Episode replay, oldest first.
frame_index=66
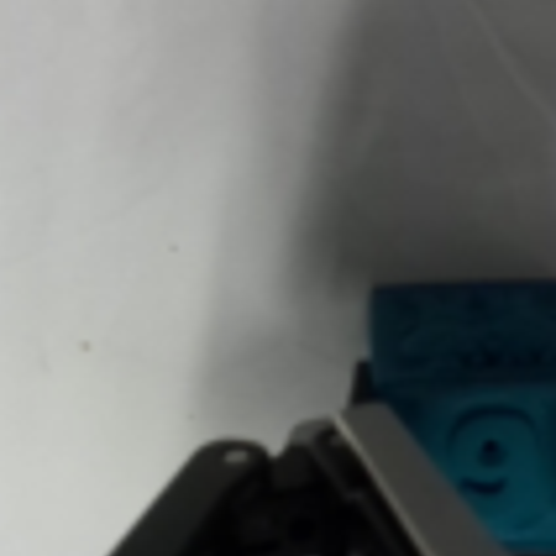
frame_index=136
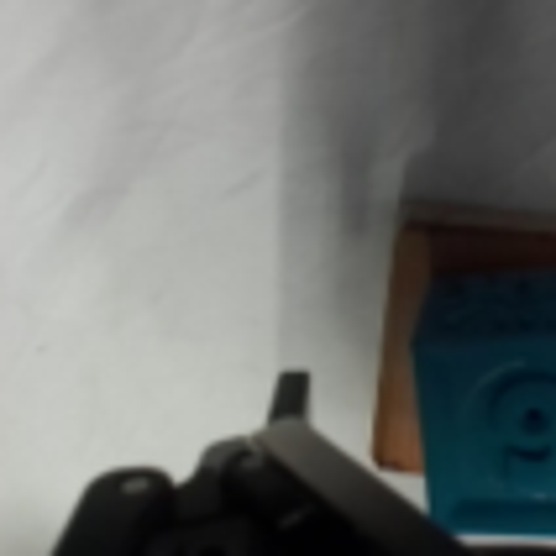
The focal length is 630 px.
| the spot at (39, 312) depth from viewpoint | 26 centimetres |
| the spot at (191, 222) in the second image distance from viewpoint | 24 centimetres |
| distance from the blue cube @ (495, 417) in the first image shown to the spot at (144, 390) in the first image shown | 11 centimetres |
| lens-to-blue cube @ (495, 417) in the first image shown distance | 13 centimetres |
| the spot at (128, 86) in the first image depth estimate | 17 centimetres |
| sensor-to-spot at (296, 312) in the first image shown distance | 18 centimetres |
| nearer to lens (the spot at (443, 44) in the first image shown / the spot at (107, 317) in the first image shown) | the spot at (443, 44) in the first image shown |
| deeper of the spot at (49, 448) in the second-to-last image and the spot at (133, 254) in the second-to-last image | the spot at (49, 448) in the second-to-last image |
